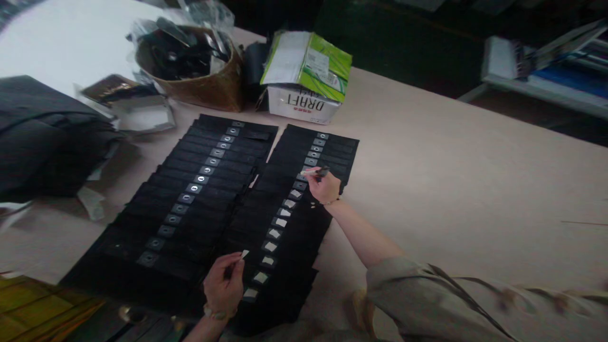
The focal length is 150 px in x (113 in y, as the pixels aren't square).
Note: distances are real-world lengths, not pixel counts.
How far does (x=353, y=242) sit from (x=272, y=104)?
0.551m

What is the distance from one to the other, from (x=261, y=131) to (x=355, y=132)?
1.115ft

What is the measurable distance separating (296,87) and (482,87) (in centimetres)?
174.5

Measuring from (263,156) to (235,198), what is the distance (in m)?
0.190

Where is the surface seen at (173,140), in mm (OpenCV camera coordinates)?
(-393, -129, 480)

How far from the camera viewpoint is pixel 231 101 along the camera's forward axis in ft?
1.563

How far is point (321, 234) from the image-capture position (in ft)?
1.427

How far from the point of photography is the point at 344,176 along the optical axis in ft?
1.635

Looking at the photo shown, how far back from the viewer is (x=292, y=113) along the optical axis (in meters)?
0.505

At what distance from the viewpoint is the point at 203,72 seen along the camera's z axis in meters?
0.410

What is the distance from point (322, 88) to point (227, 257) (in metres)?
0.590

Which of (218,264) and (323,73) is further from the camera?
(323,73)

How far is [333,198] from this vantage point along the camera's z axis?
37.3cm

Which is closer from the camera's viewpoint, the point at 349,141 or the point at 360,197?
the point at 360,197

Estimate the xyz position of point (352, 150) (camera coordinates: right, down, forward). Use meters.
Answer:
(0.194, -0.099, 0.527)

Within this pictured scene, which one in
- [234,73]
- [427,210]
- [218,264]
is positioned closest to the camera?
[218,264]

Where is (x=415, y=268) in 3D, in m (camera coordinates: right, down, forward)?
(0.202, 0.221, 0.257)

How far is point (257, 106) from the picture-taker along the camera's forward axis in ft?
1.675

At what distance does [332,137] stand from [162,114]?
1.773ft

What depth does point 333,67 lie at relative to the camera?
45.6cm

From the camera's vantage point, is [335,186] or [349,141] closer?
[335,186]

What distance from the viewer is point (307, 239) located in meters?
0.424

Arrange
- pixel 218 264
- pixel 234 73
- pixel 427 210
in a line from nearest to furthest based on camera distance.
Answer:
pixel 218 264 → pixel 234 73 → pixel 427 210
